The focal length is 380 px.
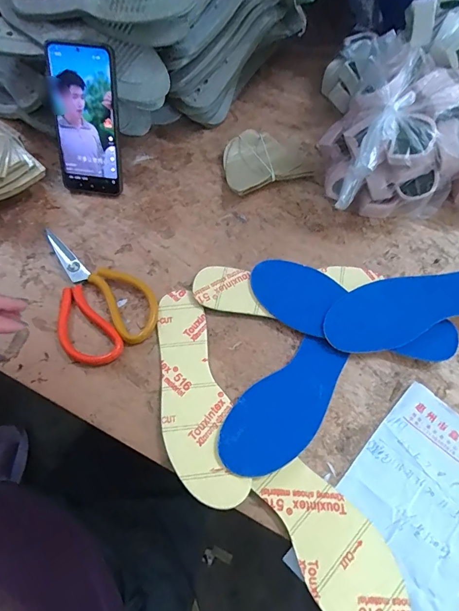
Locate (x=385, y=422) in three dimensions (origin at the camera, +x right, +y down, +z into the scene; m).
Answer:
(0.152, 0.114, 0.366)

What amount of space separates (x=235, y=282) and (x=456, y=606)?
0.34 m

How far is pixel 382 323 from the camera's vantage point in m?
0.39

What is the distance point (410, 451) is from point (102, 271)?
37.3cm

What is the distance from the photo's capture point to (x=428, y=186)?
1.401ft

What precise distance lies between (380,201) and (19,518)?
20.77 inches

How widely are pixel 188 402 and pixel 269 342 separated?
0.11 m

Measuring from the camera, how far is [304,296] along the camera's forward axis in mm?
410

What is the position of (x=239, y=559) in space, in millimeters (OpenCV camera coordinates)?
(25, 615, 909)

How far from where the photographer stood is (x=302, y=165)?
0.51m

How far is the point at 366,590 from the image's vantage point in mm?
301

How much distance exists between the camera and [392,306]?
15.64 inches

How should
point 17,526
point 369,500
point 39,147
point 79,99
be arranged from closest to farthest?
point 369,500
point 17,526
point 79,99
point 39,147

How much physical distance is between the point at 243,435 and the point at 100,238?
0.29 metres

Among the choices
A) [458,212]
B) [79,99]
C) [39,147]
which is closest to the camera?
[79,99]

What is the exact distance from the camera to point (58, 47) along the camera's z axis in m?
0.41

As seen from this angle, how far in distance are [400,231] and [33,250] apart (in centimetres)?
45.3

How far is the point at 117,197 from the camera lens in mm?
491

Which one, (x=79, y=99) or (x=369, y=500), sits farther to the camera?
(x=79, y=99)

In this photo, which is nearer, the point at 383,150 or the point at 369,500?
the point at 369,500

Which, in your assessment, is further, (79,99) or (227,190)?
(227,190)

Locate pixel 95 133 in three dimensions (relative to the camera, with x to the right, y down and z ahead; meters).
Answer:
(-0.162, -0.208, 0.453)

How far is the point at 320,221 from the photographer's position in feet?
1.56
